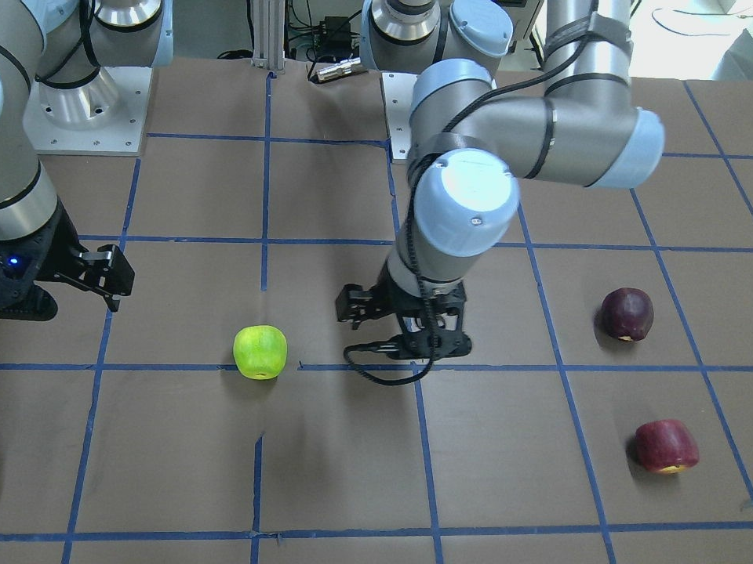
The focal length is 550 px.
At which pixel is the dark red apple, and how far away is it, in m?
(629, 316), 0.859 m
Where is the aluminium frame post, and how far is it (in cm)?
(269, 16), 109.0 cm
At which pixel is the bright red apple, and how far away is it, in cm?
(663, 446), 75.5 cm
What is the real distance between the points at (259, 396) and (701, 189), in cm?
96.4
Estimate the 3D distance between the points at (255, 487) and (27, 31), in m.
0.81
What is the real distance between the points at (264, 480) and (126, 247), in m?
0.46
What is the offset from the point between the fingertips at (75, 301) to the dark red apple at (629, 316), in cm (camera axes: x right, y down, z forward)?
77.3, 3.0, 23.2
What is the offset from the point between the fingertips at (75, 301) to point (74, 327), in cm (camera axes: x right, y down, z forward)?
-10.5, 4.9, 24.3
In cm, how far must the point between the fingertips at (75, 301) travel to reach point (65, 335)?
27.1
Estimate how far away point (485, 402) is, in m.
0.84
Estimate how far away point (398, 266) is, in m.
0.95
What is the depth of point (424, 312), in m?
0.91
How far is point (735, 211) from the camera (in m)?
1.06
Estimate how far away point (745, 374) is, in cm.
88.4
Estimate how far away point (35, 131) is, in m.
1.05
